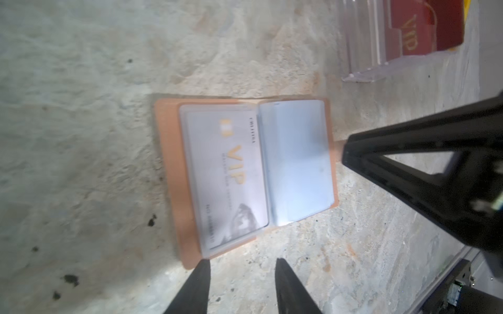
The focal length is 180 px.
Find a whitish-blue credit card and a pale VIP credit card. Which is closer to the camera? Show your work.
Whitish-blue credit card: pixel (298, 160), depth ~ 15.1 cm
Pale VIP credit card: pixel (225, 174), depth ~ 12.4 cm
Comparison: 12.4 < 15.1
Closer to the camera: pale VIP credit card
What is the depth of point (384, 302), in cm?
24.0
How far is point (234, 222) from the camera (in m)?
0.13
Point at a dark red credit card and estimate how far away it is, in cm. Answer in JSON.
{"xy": [424, 27], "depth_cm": 16.7}
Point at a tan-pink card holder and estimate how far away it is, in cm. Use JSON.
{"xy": [170, 163], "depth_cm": 11.2}
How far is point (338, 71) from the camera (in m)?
0.19
